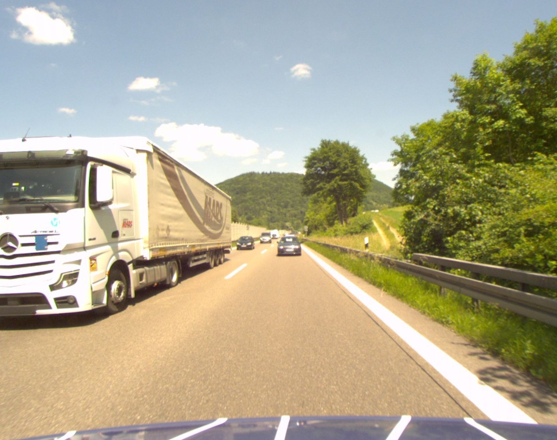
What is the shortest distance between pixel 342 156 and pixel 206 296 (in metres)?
48.1

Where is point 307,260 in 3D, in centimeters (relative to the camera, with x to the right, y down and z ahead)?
(172, 246, 2105)

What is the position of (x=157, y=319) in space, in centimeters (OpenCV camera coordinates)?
(-253, 208, 743)

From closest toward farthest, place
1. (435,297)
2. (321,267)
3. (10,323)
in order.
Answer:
(10,323) → (435,297) → (321,267)

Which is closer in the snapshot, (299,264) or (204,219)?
(204,219)

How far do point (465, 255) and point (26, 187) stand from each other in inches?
399

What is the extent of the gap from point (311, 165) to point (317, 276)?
44.0 m

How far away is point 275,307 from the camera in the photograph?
819cm

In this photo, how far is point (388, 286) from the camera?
29.2 ft

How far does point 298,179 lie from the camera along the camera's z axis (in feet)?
192

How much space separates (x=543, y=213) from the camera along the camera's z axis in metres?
6.41

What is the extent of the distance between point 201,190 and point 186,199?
2.14 m

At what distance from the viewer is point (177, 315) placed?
7580 mm

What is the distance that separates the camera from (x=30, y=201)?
7622 millimetres

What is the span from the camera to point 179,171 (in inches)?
468

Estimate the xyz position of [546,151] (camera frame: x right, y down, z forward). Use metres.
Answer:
(10.27, -2.57, 13.56)

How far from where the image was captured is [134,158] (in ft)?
29.0

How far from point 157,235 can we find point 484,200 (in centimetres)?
849

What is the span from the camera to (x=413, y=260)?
9030 millimetres

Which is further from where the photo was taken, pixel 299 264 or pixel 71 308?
pixel 299 264

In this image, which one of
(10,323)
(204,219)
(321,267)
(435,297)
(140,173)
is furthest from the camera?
(321,267)

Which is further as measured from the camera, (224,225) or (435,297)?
(224,225)

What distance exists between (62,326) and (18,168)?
307 centimetres
